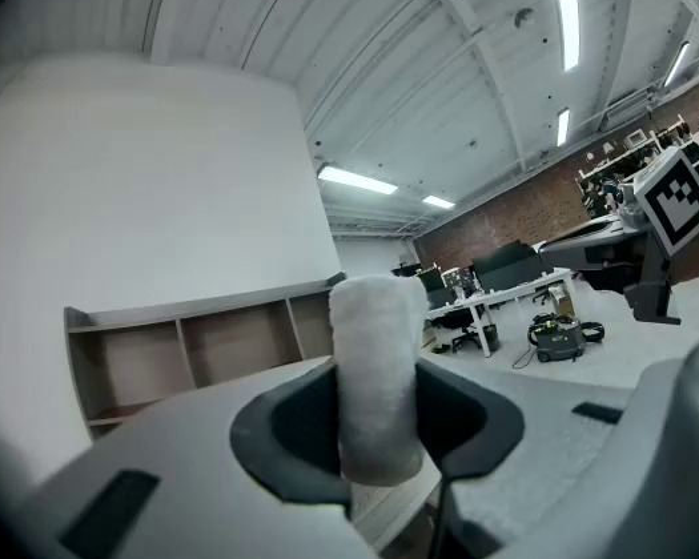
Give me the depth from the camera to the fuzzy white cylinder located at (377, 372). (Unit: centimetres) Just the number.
9.7

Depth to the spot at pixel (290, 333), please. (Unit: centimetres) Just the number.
63.7

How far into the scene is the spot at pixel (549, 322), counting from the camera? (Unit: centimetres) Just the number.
134.9

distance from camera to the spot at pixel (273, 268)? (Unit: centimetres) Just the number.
76.1

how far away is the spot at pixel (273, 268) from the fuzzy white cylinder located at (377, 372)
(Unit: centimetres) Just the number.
73.7

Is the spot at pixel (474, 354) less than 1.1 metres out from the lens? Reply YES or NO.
NO

